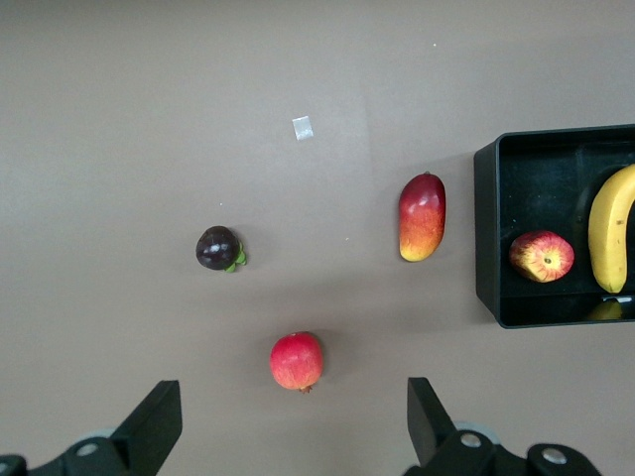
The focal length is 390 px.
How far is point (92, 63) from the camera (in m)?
0.546
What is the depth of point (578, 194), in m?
0.553
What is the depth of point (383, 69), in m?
0.535
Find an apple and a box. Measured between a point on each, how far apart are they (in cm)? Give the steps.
Apple: pixel (542, 257), depth ~ 49.9 cm
Box: pixel (483, 239), depth ~ 53.0 cm
Difference across the image ~ 6.8 cm
Depth difference = 53.0 - 49.9 = 3.1 cm
Straight-line distance = sqrt(difference across the image**2 + depth difference**2) = sqrt(6.8**2 + 3.1**2) = 7.5 cm
